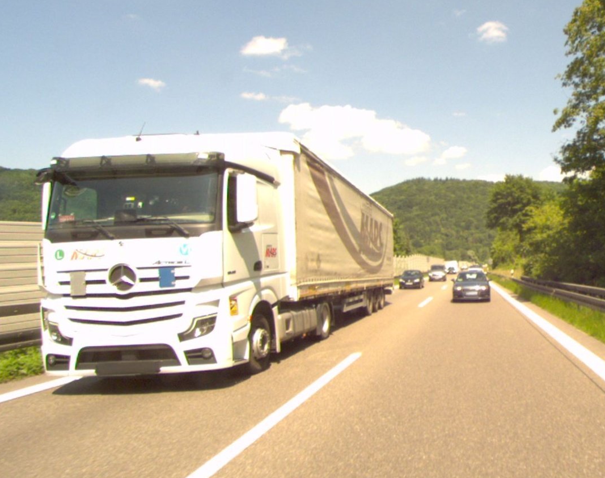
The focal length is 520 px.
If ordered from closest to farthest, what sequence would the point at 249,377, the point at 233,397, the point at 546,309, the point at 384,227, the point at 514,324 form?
the point at 233,397
the point at 249,377
the point at 514,324
the point at 546,309
the point at 384,227

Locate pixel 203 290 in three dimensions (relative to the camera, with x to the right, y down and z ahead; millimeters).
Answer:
(-1147, 686, 7382)

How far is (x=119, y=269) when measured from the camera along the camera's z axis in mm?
7702

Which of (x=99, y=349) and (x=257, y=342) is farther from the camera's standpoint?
(x=257, y=342)

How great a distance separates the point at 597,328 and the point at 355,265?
714 cm

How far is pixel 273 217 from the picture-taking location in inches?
365

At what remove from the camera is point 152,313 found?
24.7ft

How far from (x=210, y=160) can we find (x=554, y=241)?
19856 millimetres

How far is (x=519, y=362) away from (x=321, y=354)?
4086 millimetres

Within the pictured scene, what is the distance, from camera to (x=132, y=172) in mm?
8044

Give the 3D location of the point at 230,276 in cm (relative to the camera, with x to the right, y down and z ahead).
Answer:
(-86, 53, 772)

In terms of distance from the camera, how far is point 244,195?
787 cm

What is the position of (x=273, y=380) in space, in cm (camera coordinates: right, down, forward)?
(-37, 219, 841)

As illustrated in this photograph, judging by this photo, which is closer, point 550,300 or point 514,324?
point 514,324

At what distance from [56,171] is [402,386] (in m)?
5.36

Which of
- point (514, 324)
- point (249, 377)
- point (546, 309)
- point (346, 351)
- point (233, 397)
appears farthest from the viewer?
point (546, 309)

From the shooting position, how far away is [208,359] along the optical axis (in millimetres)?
7258

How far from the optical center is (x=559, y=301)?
55.2ft

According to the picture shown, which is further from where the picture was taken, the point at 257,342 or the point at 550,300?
the point at 550,300

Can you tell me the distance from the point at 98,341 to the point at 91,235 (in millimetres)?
1372

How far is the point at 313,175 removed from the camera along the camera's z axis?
11.5 metres

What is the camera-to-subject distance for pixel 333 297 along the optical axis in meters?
12.5

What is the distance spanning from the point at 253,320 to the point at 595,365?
5691 mm
